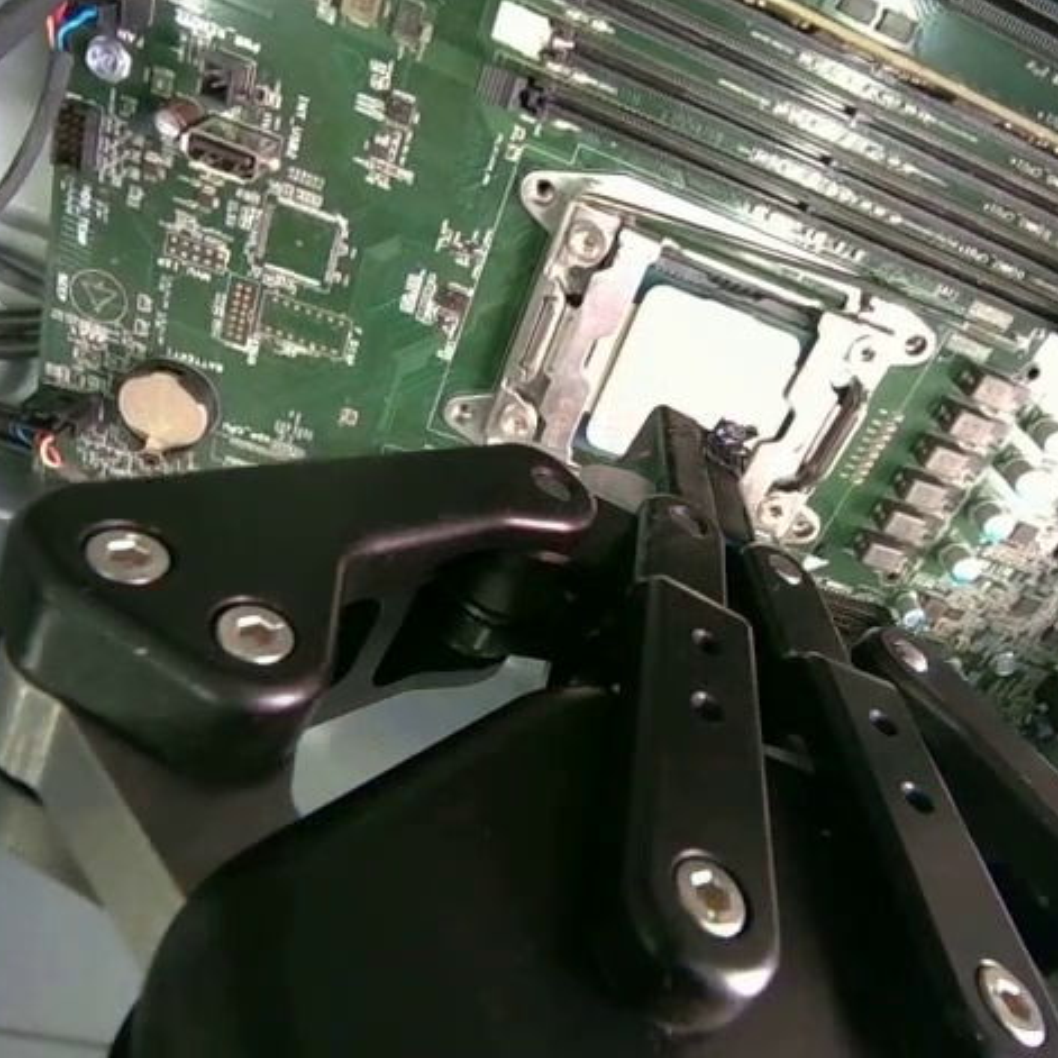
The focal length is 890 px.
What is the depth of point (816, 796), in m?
0.088
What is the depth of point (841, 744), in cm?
8.8
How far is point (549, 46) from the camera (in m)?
0.164
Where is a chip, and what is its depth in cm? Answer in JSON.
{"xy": [706, 360], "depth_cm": 20.3}
